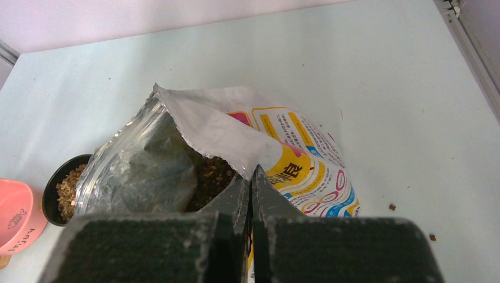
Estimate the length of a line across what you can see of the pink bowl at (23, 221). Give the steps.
Physical span ≈ 11.4 cm
Opposite edges: (23, 183), (23, 249)
Span in the image = 249 - 183 = 66 px
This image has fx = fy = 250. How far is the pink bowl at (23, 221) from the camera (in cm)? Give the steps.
Depth = focal length · physical span / span in the image = 250 · 11.4 / 66 = 43.2 cm
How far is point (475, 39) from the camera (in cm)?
52.1
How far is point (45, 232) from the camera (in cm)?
46.4
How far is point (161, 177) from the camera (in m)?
0.26
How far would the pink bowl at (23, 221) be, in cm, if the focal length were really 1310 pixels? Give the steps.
Depth = focal length · physical span / span in the image = 1310 · 11.4 / 66 = 226.3 cm
